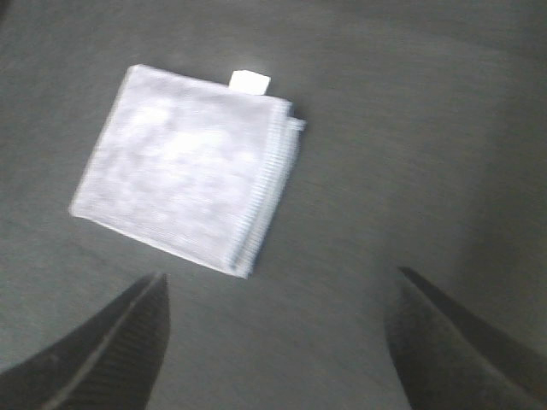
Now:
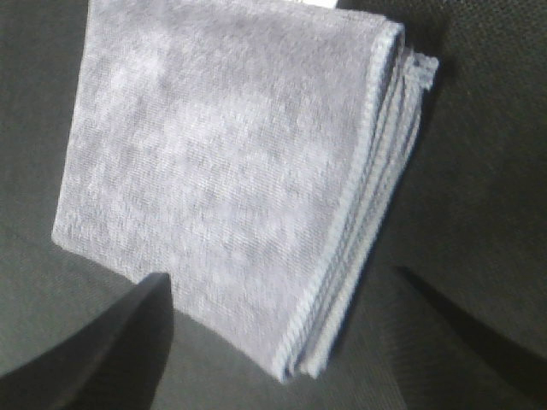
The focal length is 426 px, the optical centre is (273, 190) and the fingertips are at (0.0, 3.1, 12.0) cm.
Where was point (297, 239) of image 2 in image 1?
[238, 198]
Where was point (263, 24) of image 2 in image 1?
[225, 98]
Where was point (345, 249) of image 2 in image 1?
[261, 201]
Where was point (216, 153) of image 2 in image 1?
[196, 158]
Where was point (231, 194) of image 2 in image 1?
[202, 178]
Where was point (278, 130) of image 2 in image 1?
[230, 146]
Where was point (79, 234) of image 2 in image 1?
[95, 207]
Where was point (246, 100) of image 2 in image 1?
[215, 132]
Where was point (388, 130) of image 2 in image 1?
[282, 147]
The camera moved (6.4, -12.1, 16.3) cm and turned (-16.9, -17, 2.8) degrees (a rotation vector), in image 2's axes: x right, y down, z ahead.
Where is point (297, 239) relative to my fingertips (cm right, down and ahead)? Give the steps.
In image 1: (238, 198)
Lens distortion: small
Corrected for the turn = (238, 198) rotated by (16.9, 17, -2.8) degrees = (365, 66)
Disparity in y = 66 - 239 = -173 px
Pixels from centre = 66 - 190 = -124 px
Depth = (focal length * move down - pixels from centre * move ahead) / disparity = (426 * (-12.1) - (-124) * 16.3) / (-173) = (-5154.6 - (-2021.2)) / (-173) = -3133.4 / (-173) = 18.1 cm
Right of the camera = (x - centre x) * depth / focal length = (297 - 273) * 18.1 / 426 = 1.0 cm
Down from the camera = (y - centre y) * depth / focal length = (239 - 190) * 18.1 / 426 = 2.1 cm
Offset = (right, down, depth) - fingertips = (1.0, 2.1, 18.1) - (0.0, 3.1, 12.0) = (1.0, -1.0, 6.1) cm
Is that point where the fingertips would close? no
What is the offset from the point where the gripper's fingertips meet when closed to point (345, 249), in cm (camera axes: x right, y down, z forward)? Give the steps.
In image 1: (261, 201)
Lens distortion: small
Corrected for the turn = (261, 201) rotated by (16.9, 17, -2.8) degrees = (391, 67)
Disparity in y = 67 - 249 = -182 px
Pixels from centre = 67 - 190 = -123 px
Depth = (focal length * move down - pixels from centre * move ahead) / disparity = (426 * (-12.1) - (-123) * 16.3) / (-182) = (-5154.6 - (-2004.9)) / (-182) = -3149.7 / (-182) = 17.3 cm
Right of the camera = (x - centre x) * depth / focal length = (345 - 273) * 17.3 / 426 = 2.9 cm
Down from the camera = (y - centre y) * depth / focal length = (249 - 190) * 17.3 / 426 = 2.4 cm
Offset = (right, down, depth) - fingertips = (2.9, 2.4, 17.3) - (0.0, 3.1, 12.0) = (2.9, -0.7, 5.3) cm
Is that point where the fingertips would close? no
